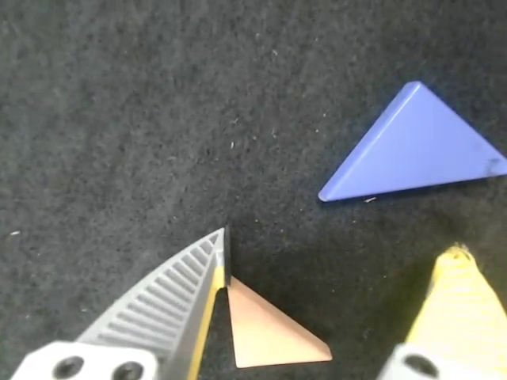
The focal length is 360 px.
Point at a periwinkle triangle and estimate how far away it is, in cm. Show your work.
Location: (420, 151)
Edge pixels: (399, 91), (414, 188)
Size in the image = √((414 − 399)² + (188 − 91)²) = 98 px
True size ≈ 3.0 cm
Distance = focal length × true size / size in the image = 360 × 3.0 / 98 = 11.0 cm
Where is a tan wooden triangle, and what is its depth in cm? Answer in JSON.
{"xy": [265, 333], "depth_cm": 11.6}
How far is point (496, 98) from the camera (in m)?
0.12
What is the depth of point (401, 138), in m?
0.11
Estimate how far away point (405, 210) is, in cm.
12.2
